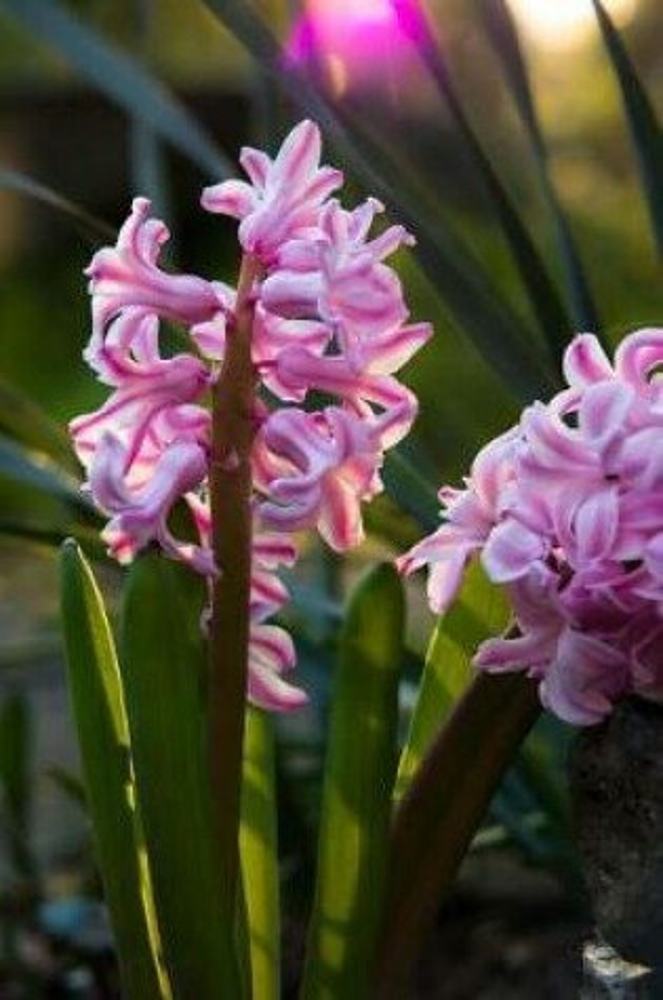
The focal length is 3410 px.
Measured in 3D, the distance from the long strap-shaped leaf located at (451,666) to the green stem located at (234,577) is 64 millimeters.
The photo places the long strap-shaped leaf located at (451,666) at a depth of 740 millimeters.
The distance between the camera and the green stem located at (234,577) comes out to 701 millimeters.
